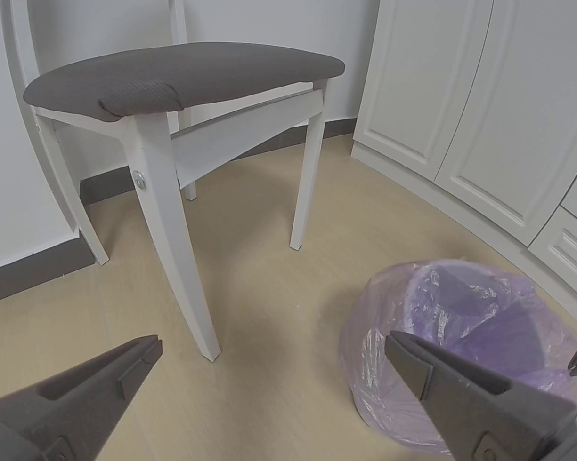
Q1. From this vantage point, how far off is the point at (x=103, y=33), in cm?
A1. ~40.6 cm

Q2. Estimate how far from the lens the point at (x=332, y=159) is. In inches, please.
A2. ~41.4 in

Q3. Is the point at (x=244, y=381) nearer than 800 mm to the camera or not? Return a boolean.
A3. true

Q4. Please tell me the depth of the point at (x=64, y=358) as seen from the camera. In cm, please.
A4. ~32.3 cm

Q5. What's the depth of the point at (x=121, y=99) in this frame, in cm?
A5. ~10.0 cm

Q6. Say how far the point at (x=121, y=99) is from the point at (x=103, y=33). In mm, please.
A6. ~661 mm

